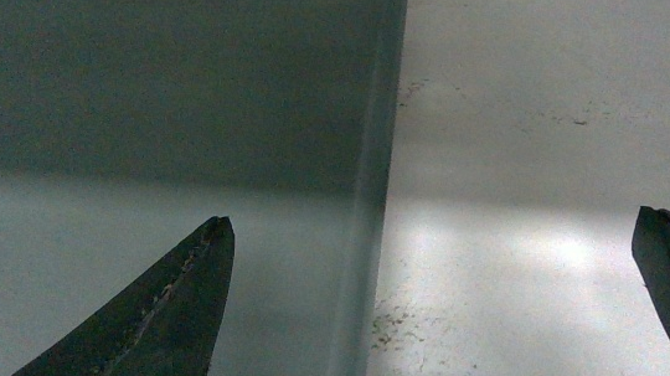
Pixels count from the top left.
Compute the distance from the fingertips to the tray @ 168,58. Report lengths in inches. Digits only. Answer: 4.9
